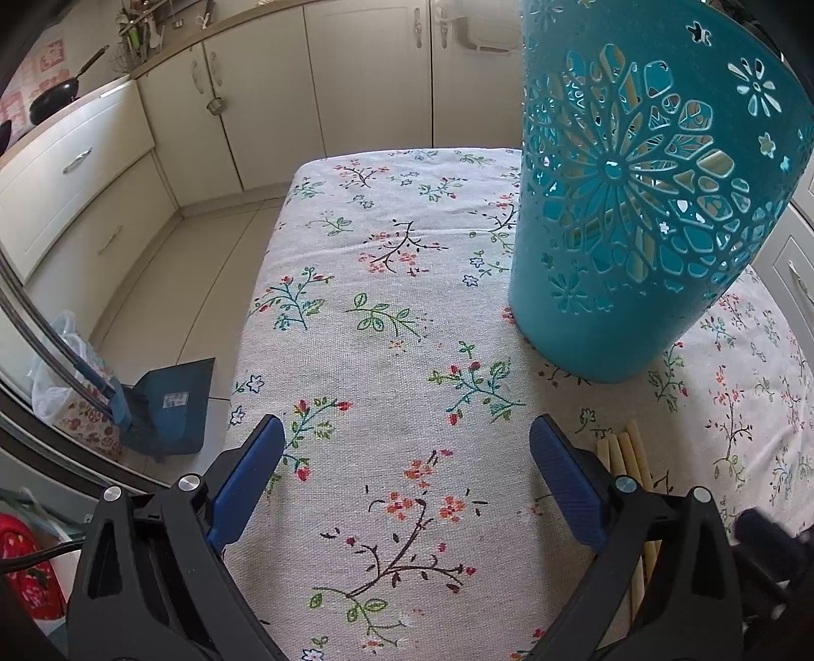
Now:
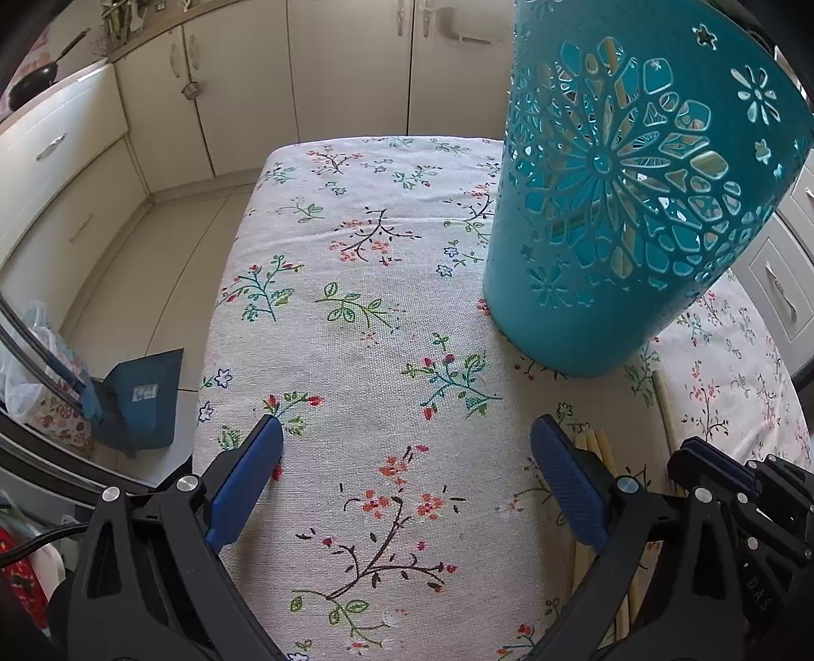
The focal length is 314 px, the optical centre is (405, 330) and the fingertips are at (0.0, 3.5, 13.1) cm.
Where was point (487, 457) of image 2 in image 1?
[510, 461]
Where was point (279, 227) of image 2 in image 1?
[308, 240]
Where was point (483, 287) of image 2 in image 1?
[508, 295]
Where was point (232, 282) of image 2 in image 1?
[264, 293]
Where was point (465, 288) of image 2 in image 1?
[490, 297]
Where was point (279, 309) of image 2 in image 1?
[310, 319]
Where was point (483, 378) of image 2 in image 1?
[507, 384]
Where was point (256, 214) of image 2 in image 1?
[286, 228]
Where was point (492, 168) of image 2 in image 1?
[516, 178]
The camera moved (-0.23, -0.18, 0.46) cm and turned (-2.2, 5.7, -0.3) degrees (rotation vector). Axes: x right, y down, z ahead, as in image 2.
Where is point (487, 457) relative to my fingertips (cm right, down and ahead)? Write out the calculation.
Same point in image 1: (510, 461)
Lens distortion: too large to triangulate
Depth ≈ 11.5 cm
Right of the camera ≈ 3.3 cm
Down from the camera ≈ 5.1 cm
Offset = (right, down, depth) − fingertips = (3.3, 5.1, 11.5) − (0.0, 3.5, 13.1) = (3.3, 1.6, -1.6) cm
Between the fingers? maybe
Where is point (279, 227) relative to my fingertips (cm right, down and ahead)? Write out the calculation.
Same point in image 1: (308, 240)
Lens distortion: too large to triangulate
Depth ≈ 18.6 cm
Right of the camera ≈ -8.3 cm
Down from the camera ≈ -6.8 cm
Offset = (right, down, depth) − fingertips = (-8.3, -6.8, 18.6) − (0.0, 3.5, 13.1) = (-8.3, -10.3, 5.5) cm
Between the fingers? no
